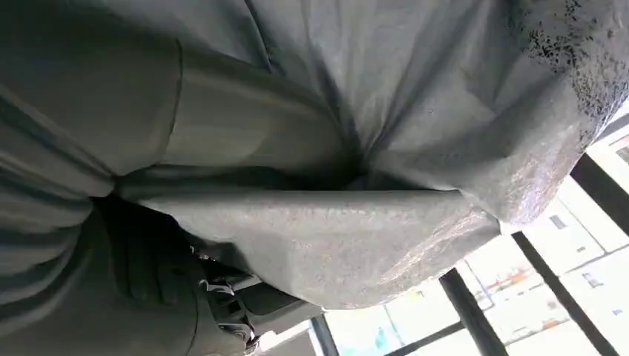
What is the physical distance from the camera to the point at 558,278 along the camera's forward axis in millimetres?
2216

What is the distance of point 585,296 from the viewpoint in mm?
2121

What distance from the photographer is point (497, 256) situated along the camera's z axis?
2475 mm

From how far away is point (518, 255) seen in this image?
2389mm

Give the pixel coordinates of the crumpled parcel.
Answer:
[386, 82]

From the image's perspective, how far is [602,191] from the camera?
2127 millimetres
